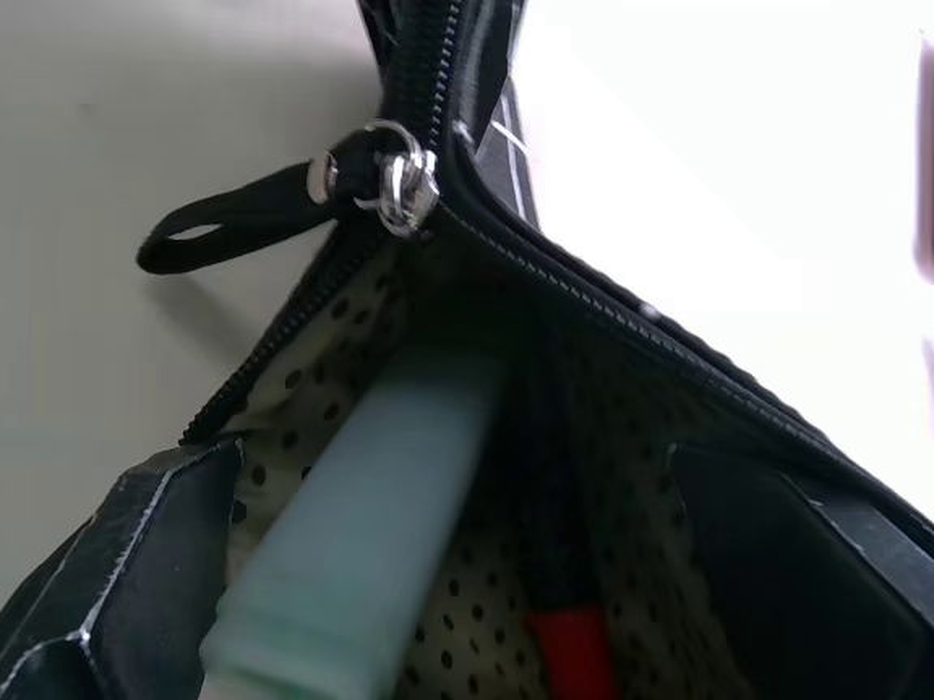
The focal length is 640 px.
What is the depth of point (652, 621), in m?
0.10
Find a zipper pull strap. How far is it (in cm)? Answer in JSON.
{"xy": [227, 219], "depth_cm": 10.7}
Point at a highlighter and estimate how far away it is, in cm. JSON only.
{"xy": [360, 545], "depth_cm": 8.0}
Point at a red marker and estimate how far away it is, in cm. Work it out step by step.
Location: (561, 640)
Edge pixels: (521, 548), (589, 536)
Size in pixels = sqrt((589 - 521)**2 + (548 - 536)**2) = 69 px
Actual size ~ 1.3 cm
Depth = focal length * actual size / size in pixels = 640 * 1.3 / 69 = 12.1 cm
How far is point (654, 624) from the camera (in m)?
0.11
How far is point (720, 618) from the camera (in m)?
0.08
